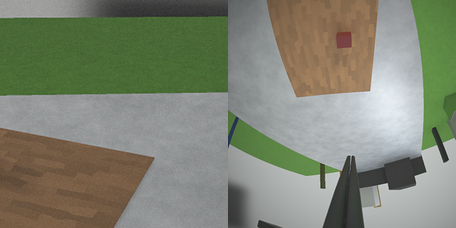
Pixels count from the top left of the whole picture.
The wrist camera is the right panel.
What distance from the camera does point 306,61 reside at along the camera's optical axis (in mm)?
336

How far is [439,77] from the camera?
1423 mm

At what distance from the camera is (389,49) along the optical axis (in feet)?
1.003

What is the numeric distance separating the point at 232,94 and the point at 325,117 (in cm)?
41.6

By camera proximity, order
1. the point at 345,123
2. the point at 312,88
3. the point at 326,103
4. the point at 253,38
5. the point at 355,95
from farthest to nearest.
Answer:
1. the point at 345,123
2. the point at 326,103
3. the point at 355,95
4. the point at 312,88
5. the point at 253,38

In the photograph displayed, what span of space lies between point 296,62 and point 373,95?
27.4cm

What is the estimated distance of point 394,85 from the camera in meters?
0.409

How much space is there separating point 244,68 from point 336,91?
12.79 inches

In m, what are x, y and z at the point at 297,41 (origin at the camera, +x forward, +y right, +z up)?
(0.286, -0.120, 0.182)

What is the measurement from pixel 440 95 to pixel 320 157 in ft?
6.621

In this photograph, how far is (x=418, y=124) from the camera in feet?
2.001

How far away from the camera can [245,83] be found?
1.229 ft

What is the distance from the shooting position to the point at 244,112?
0.497 meters

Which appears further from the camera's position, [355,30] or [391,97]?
[391,97]

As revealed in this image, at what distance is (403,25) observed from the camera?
0.248 meters

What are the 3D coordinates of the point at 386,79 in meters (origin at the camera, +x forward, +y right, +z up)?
(0.388, 0.140, 0.111)

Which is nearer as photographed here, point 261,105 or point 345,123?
point 261,105

